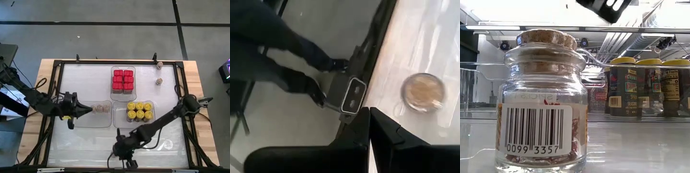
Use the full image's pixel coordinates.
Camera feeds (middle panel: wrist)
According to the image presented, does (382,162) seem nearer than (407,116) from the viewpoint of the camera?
Yes

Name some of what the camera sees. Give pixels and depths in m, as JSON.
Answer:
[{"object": "cork-topped jar", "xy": [423, 92], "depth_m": 0.138}]

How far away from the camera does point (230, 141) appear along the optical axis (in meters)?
1.68

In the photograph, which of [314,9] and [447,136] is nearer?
[447,136]

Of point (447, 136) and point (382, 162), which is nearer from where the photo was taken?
point (382, 162)

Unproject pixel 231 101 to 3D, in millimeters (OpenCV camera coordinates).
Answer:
(-1099, 142, 1578)

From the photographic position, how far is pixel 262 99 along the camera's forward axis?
1.57m

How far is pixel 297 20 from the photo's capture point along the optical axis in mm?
1546

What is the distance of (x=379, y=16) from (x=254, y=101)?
5.617 feet

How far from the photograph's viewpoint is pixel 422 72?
0.20 m

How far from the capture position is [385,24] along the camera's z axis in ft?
0.76

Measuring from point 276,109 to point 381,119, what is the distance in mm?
1525

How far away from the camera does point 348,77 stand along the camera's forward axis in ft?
0.60

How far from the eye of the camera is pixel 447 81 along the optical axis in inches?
7.11

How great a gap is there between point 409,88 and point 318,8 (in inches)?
60.12

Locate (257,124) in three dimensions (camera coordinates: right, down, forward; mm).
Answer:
(-838, 365, 1544)

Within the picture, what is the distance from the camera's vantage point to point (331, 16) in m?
1.35

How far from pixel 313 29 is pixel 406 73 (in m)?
1.36
